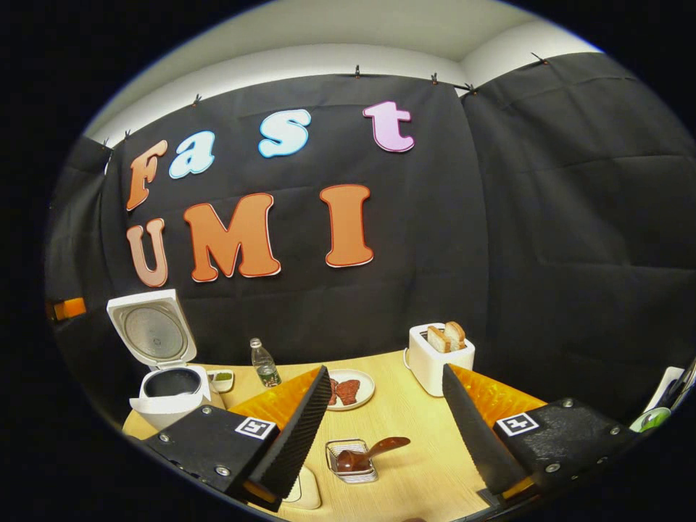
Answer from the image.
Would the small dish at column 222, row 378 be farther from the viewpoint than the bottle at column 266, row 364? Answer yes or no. yes
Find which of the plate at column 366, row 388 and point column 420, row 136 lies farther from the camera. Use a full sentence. From the camera's viewpoint, the farther of the plate at column 366, row 388 and point column 420, row 136 is point column 420, row 136.
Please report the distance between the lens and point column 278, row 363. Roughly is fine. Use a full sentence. Point column 278, row 363 lies at roughly 82 centimeters from the camera.
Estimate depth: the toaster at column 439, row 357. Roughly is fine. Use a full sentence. Measured from the camera, the toaster at column 439, row 357 is 46 centimeters away.
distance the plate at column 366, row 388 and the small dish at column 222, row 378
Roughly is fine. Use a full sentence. The segment joining the plate at column 366, row 388 and the small dish at column 222, row 378 has a length of 53 centimeters.
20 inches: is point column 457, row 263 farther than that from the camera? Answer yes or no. yes
